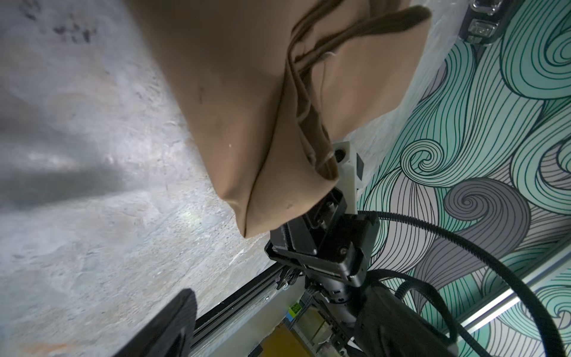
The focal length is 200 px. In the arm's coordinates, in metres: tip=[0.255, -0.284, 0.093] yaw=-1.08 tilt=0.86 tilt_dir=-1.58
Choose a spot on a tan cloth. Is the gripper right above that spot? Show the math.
Tan cloth: pixel (280, 73)
Going straight down, the gripper lands at: (195, 193)
Offset right in the picture ~ 0.060 m
Offset up in the picture ~ 0.061 m
Picture right, in the arm's axes = (cos(yaw), sin(yaw)) = (cos(-1.08), sin(-1.08)) = (0.471, -0.882)
Picture up, in the arm's axes = (-sin(yaw), cos(yaw)) = (0.882, 0.471)
Move = offset right * picture right + offset up * picture up = 0.060 * (0.471, -0.882) + 0.061 * (0.882, 0.471) = (0.082, -0.024) m
Target = tip + move = (0.255, -0.284) + (0.082, -0.024) = (0.337, -0.308) m
Distance to move = sqrt(0.082**2 + (-0.024)**2) = 0.085 m
Lined up (within 0.02 m)? 0.085 >= 0.02, so no
